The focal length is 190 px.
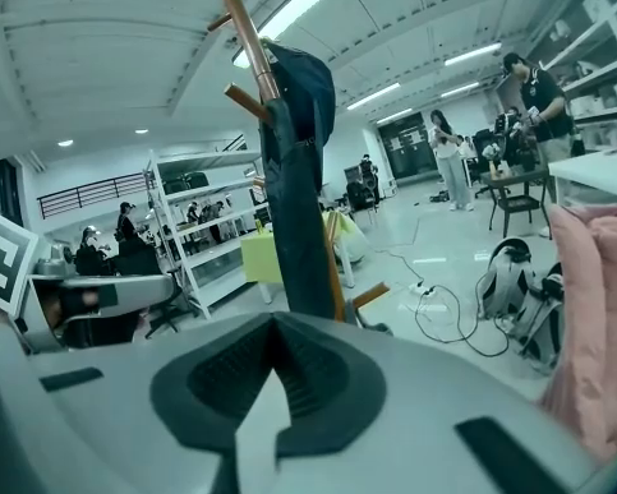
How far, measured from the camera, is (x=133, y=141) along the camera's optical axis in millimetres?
2148

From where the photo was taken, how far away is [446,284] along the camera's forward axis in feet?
4.719

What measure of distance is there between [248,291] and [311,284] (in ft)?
7.466

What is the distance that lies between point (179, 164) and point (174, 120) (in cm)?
133.2

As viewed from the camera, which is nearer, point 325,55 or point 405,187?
point 325,55

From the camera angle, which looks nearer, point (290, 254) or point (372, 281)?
point (290, 254)

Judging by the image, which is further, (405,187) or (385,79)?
(405,187)

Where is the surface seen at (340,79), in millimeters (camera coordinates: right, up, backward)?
(721, 3034, -2809)

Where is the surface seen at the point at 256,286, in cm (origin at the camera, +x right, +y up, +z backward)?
(-66.0, -52.1, -242.3)

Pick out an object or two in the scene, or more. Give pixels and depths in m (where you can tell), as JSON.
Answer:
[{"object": "rack", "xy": [248, 35]}, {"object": "umbrella", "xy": [299, 188], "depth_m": 0.217}]

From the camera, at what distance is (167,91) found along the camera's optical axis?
1585 millimetres

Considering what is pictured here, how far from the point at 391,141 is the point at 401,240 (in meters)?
3.869

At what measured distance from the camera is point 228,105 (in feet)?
8.165

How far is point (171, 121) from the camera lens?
2229 mm

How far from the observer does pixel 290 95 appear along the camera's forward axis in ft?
0.847

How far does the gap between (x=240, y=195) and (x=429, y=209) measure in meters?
3.958

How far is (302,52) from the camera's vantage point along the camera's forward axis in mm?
217

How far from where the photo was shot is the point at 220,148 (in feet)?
11.154
